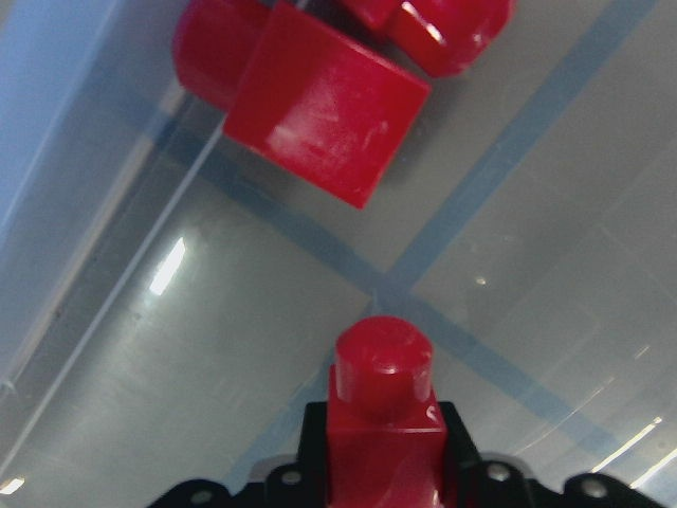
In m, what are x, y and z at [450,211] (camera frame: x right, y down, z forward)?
(0.033, -0.014, 0.150)

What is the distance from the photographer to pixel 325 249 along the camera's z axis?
0.514 ft

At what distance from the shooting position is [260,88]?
0.348 ft

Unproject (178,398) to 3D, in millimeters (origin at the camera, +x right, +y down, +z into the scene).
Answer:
(-59, 52, 178)

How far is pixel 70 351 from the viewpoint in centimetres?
17.5

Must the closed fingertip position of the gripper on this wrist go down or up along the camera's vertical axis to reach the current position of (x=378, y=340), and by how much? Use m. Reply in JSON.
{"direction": "up", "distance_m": 0.034}

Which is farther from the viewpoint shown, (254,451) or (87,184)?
(254,451)

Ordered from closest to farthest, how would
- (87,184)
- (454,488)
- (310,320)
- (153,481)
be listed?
(454,488)
(87,184)
(310,320)
(153,481)

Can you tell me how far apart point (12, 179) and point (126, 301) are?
0.056 m

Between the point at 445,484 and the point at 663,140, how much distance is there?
0.114 meters

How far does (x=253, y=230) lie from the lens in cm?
15.6

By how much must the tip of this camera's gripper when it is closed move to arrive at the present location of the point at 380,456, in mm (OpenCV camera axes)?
(-2, -5, -31)

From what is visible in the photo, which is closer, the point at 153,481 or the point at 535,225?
the point at 535,225

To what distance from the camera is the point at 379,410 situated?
0.129 meters

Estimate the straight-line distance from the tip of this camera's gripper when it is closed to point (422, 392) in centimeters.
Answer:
3.6

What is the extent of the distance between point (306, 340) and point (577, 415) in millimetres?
98

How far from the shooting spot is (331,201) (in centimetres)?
15.1

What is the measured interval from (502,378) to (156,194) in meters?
0.130

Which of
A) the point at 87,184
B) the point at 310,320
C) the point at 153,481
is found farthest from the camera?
the point at 153,481

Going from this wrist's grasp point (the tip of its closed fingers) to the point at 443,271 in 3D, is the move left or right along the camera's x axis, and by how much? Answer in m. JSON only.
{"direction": "right", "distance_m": 0.020}

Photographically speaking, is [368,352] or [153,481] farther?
[153,481]

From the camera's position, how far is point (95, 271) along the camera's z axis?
16.4 cm

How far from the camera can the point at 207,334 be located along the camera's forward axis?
16.9cm

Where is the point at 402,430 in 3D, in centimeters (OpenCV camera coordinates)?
(1.6, 4.5, 12.7)

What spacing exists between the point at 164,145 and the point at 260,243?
0.041 meters

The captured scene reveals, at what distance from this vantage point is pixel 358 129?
0.107 meters

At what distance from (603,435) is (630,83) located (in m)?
0.118
